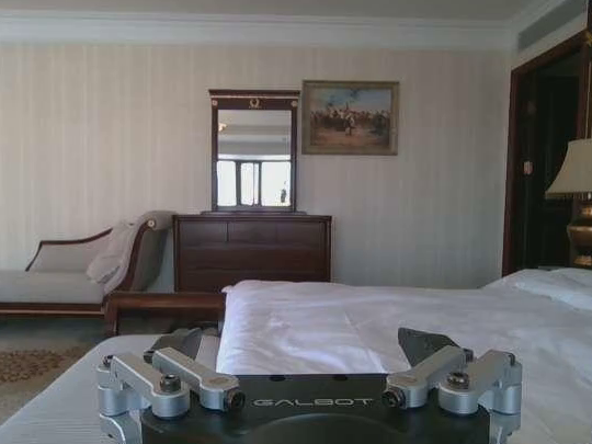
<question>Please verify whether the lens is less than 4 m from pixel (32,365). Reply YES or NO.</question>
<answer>YES</answer>
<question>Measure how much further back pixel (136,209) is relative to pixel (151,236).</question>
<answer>~0.56 m</answer>
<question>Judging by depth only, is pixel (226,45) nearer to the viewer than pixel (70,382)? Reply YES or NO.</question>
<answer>NO</answer>
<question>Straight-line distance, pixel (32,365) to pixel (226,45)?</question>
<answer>~2.73 m</answer>
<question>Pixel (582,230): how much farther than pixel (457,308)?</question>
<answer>~1.16 m</answer>
